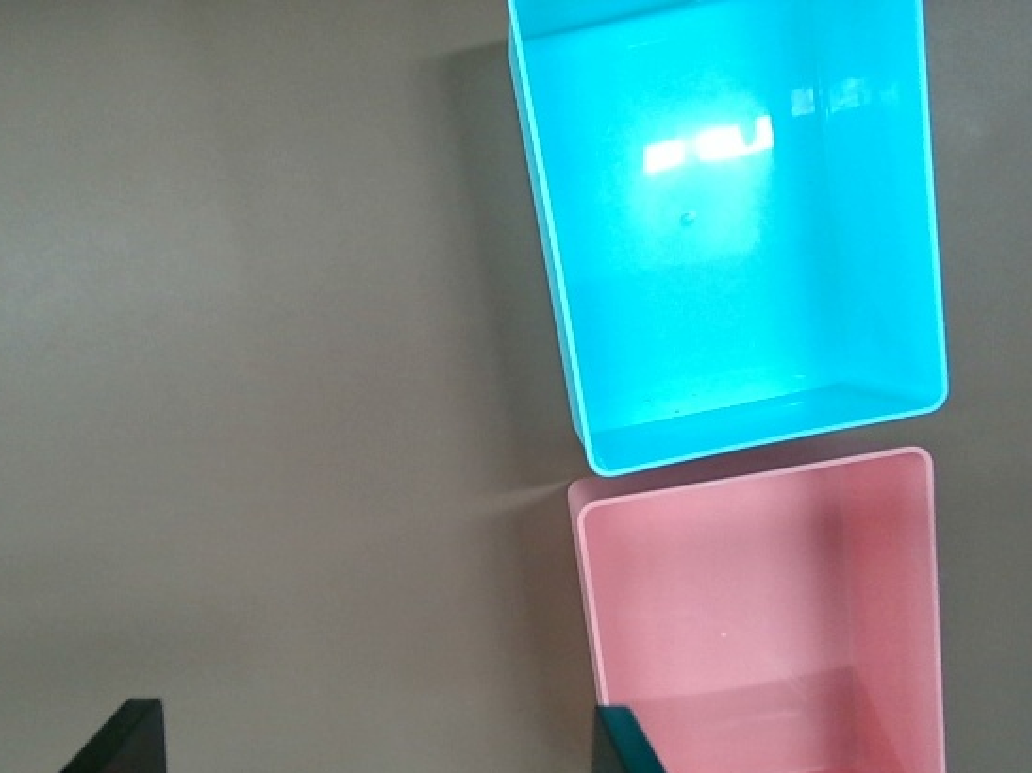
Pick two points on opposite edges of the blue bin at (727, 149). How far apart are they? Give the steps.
True span: about 23.3 cm
Edge pixels: (542, 239), (935, 211)
Span in pixels = sqrt((935 - 542)^2 + (239 - 211)^2) = 394 px
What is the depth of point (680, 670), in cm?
61.3
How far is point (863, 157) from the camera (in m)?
0.485
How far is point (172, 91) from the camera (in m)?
0.530
